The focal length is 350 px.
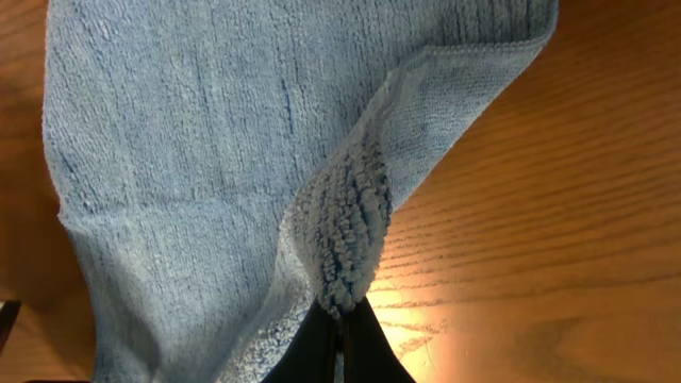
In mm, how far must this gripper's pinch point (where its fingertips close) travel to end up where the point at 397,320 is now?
122

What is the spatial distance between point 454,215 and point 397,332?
0.08 m

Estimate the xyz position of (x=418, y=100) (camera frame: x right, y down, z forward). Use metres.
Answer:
(0.038, -0.042, 0.160)

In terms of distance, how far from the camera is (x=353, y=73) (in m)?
0.17

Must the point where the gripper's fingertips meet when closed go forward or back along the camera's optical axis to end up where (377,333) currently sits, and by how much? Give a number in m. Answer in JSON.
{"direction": "back", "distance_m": 0.023}

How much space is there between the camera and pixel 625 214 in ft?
0.54

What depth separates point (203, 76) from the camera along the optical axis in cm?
19.2

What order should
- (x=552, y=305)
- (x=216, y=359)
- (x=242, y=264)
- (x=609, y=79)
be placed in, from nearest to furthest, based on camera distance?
1. (x=609, y=79)
2. (x=552, y=305)
3. (x=242, y=264)
4. (x=216, y=359)

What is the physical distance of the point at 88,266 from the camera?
0.25 m

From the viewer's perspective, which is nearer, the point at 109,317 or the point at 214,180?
the point at 214,180

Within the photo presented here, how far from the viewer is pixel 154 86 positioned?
20.2cm

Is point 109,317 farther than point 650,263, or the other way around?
point 109,317

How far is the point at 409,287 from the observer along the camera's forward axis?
7.75 inches

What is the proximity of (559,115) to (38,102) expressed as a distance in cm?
30.9

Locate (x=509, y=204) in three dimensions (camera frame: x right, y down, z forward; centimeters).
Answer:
(8.7, 0.8, 17.5)

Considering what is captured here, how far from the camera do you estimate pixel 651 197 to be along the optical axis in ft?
0.52

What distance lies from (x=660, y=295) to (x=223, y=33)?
257mm

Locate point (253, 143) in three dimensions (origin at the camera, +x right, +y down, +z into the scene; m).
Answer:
(-0.047, -0.027, 0.196)

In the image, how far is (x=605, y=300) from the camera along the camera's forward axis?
0.572 feet

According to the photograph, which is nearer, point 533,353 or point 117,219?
point 533,353

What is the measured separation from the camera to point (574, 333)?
182 mm

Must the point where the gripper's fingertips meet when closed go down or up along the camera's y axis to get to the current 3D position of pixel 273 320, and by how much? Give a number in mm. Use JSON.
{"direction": "down", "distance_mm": 47}

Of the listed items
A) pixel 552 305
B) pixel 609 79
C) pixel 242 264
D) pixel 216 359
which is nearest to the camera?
pixel 609 79

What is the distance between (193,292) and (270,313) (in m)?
0.06

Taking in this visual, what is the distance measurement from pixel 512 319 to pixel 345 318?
148 mm

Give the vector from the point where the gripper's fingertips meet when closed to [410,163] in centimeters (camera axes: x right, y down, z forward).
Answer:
(3.6, -4.8, 7.4)

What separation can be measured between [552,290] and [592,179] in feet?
0.20
